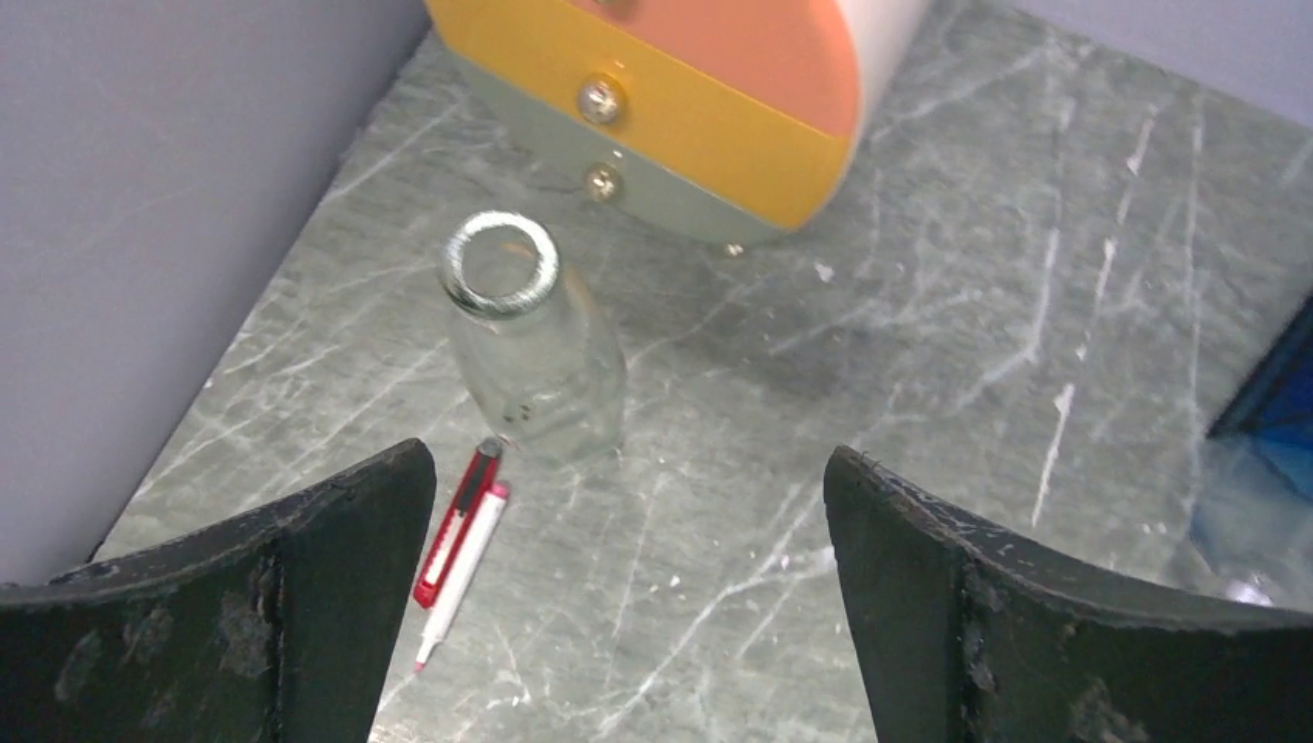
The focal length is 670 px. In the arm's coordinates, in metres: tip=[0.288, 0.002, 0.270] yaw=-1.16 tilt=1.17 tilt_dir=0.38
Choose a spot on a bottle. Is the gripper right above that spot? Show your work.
Bottle: at (539, 359)
Going straight down, the gripper lands at: (610, 523)
Offset right in the image ~ -0.026 m
Offset up in the image ~ 0.034 m
Image right, in the arm's axes = (cos(yaw), sin(yaw)) = (cos(-1.16), sin(-1.16)) = (0.399, -0.917)
Image up, in the arm's axes = (-sin(yaw), cos(yaw)) = (0.917, 0.399)
Move = offset right * image right + offset up * image up = -0.026 * (0.399, -0.917) + 0.034 * (0.917, 0.399) = (0.021, 0.037) m
Target = tip + move = (0.288, 0.002) + (0.021, 0.037) = (0.309, 0.039) m
Length of the move = sqrt(0.021**2 + 0.037**2) = 0.043 m
Lined up (within 0.02 m)? 0.043 >= 0.02, so no
